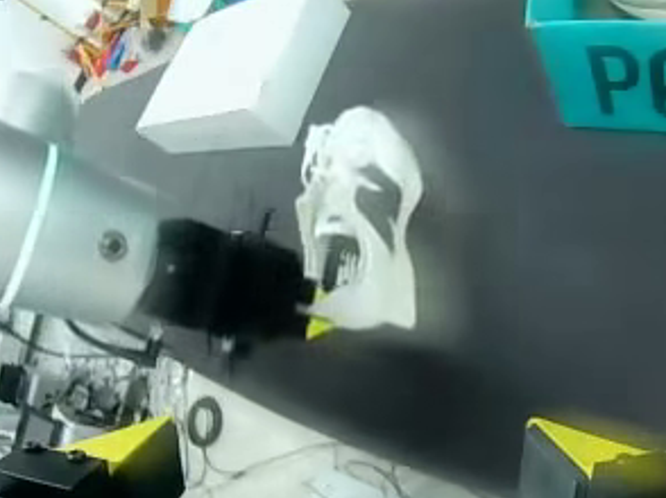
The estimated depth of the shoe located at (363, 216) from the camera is 468 mm.
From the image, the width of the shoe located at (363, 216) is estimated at 118 mm.
